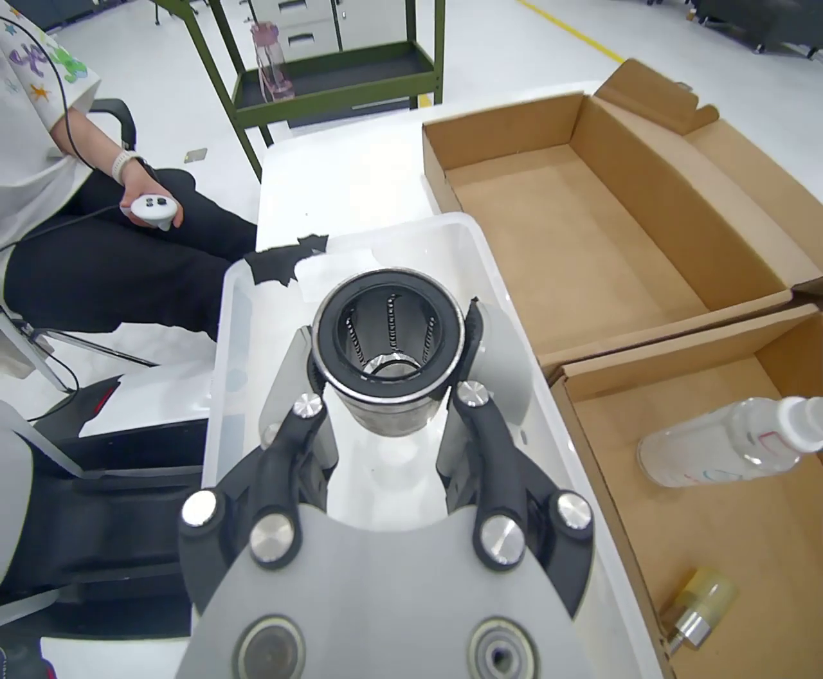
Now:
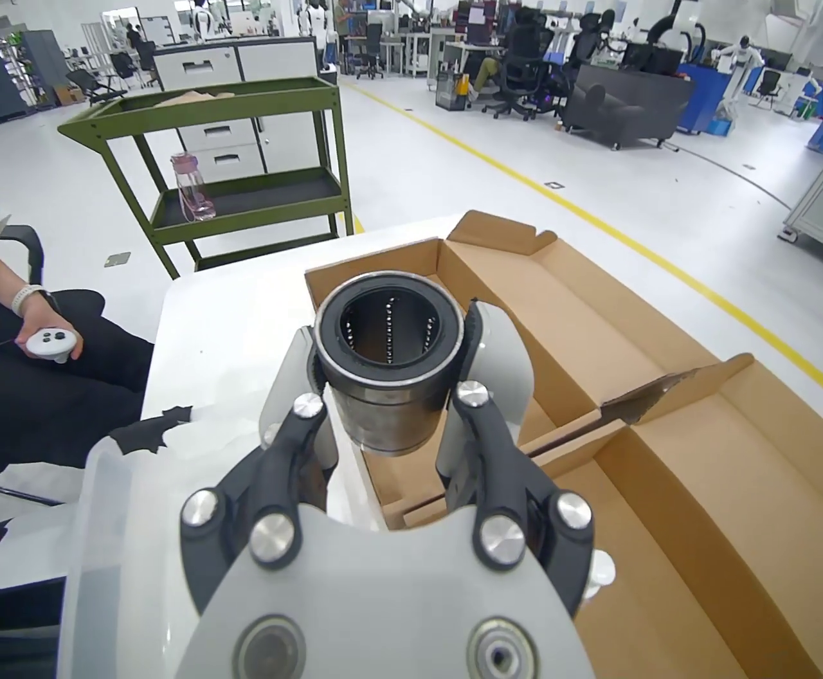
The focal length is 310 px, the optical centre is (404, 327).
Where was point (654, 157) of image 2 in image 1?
[803, 69]
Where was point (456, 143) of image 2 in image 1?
[559, 25]
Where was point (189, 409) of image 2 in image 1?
[325, 238]
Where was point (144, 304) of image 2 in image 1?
[226, 198]
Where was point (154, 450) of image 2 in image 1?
[285, 283]
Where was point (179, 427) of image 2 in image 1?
[313, 258]
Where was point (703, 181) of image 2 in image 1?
out of view
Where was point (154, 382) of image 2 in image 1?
[263, 240]
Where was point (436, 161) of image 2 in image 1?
[534, 46]
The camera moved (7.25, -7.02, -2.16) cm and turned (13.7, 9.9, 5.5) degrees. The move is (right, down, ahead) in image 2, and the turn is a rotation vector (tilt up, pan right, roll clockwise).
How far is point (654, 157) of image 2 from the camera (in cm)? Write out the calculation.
Match in image 1: (803, 69)
Lens distortion: too large to triangulate
Depth by eye ≈ 250.3 cm
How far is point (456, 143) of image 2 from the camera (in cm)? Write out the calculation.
Match in image 1: (559, 25)
Lens distortion: too large to triangulate
Depth by eye ≈ 272.9 cm
